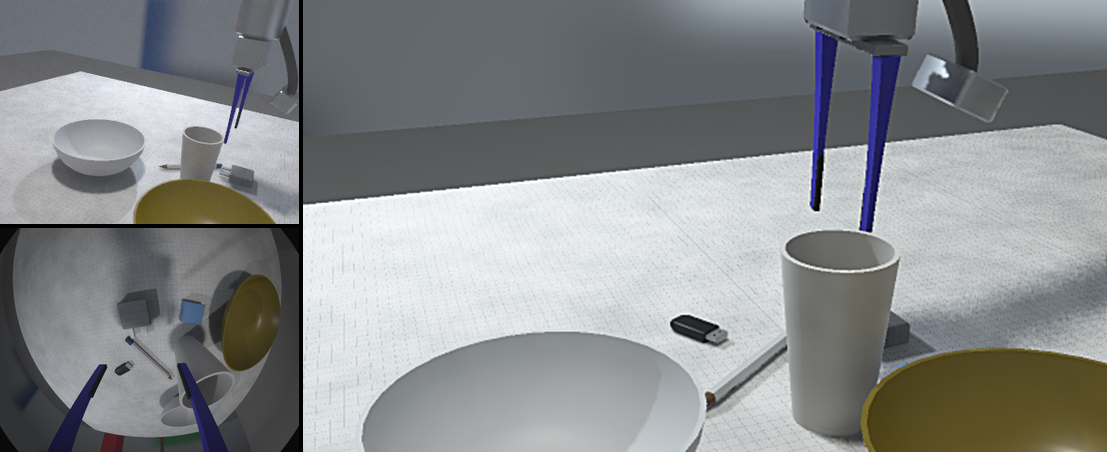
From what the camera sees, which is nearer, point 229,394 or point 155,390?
point 155,390

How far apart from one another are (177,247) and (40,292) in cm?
30.3

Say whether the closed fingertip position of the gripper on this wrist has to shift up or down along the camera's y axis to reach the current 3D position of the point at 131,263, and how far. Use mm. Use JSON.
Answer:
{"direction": "up", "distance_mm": 139}

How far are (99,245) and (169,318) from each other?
174mm

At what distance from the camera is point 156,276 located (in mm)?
139

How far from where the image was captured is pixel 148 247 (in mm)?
117

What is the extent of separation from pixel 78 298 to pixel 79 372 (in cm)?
18.2

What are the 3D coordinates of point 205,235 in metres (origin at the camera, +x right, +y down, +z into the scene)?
(0.093, -0.174, 0.098)

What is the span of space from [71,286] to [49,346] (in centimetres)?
18.3

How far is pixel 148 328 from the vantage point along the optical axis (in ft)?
0.574

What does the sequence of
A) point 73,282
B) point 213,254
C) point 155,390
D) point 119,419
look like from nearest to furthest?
point 213,254 → point 73,282 → point 155,390 → point 119,419

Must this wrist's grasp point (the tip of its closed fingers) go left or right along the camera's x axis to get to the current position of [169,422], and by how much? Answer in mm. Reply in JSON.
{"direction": "right", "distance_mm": 68}

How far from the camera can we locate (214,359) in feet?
0.325

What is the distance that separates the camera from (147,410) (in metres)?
0.291

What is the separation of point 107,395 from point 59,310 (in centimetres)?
25.1

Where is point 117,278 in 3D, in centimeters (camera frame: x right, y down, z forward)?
(-4.8, -9.5, 14.0)

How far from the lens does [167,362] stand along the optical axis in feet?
0.668

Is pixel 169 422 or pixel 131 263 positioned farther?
pixel 169 422

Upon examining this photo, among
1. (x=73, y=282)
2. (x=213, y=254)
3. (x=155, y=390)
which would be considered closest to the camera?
(x=213, y=254)

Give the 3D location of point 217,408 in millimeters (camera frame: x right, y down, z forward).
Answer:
(188, 188, 210)

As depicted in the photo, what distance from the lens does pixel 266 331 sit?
0.135 meters

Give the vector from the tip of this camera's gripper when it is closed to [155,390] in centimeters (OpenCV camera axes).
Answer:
(2.2, 10.0, 14.5)

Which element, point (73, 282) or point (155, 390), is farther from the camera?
point (155, 390)

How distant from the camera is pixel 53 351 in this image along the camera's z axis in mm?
206

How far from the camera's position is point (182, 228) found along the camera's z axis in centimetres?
9.7

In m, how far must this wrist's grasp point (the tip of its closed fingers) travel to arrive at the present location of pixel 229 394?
0.370

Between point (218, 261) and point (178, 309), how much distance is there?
0.115m
